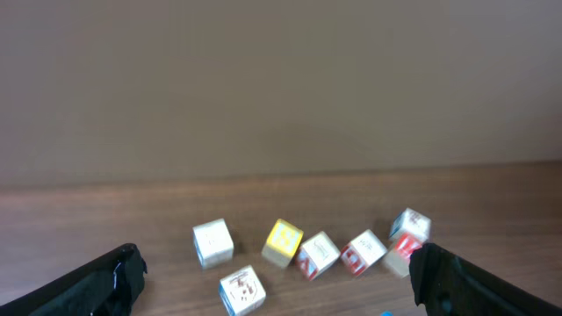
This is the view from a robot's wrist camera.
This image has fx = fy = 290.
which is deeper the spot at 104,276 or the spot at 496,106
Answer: spot at 496,106
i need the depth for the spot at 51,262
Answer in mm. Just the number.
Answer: 254
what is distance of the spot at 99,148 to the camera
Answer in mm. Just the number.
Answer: 262
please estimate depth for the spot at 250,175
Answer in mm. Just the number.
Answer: 348
